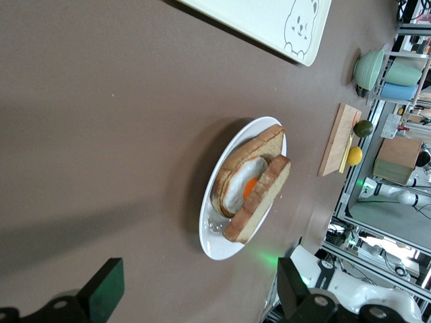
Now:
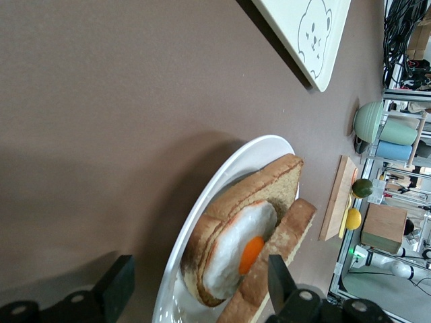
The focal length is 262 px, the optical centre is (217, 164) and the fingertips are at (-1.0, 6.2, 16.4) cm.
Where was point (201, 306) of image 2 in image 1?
[223, 217]
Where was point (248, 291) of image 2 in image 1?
[246, 207]
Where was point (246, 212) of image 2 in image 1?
[246, 164]
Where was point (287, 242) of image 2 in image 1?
[268, 181]
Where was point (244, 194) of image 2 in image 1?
[244, 154]
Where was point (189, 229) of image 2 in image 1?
[214, 177]
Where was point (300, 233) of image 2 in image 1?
[276, 176]
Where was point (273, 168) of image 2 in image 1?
[264, 135]
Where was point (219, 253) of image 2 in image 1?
[231, 188]
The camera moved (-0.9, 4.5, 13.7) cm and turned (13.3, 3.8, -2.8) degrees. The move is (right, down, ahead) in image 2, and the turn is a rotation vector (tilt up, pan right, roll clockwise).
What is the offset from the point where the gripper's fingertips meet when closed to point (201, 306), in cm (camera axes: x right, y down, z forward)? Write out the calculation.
Match in image 1: (223, 217)
Lens distortion: small, but the parallax is too slight for a reliable depth
Depth by eye: about 20.5 cm
Right of the camera = (x - centre x) * depth / focal length = (201 - 217) * 20.5 / 262 = -1.3 cm
Down from the camera = (y - centre y) * depth / focal length = (306 - 164) * 20.5 / 262 = 11.1 cm
Offset = (right, down, depth) - fingertips = (-1.3, 11.1, 20.5) - (-1.0, 6.2, 16.4) = (-0.3, 4.9, 4.1) cm
Is that point where the fingertips would close? no
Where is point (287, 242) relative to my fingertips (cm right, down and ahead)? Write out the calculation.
Match in image 1: (268, 181)
Lens distortion: small
Corrected for the turn = (268, 181) rotated by (-13.3, -3.8, 2.8) degrees = (250, 246)
Shift in x = 250 - 287 = -37 px
Pixels from centre = 250 - 217 = 33 px
Depth = (focal length * move right - pixels from centre * move ahead) / shift = (262 * (-0.9) - 33 * 13.7) / (-37) = (-235.8 - 452.1) / (-37) = -687.9 / (-37) = 18.6 cm
Right of the camera = (x - centre x) * depth / focal length = (287 - 217) * 18.6 / 262 = 5.0 cm
Down from the camera = (y - centre y) * depth / focal length = (242 - 164) * 18.6 / 262 = 5.5 cm
Offset = (right, down, depth) - fingertips = (5.0, 5.5, 18.6) - (-1.0, 6.2, 16.4) = (6.0, -0.7, 2.2) cm
Is that point where the fingertips would close? no
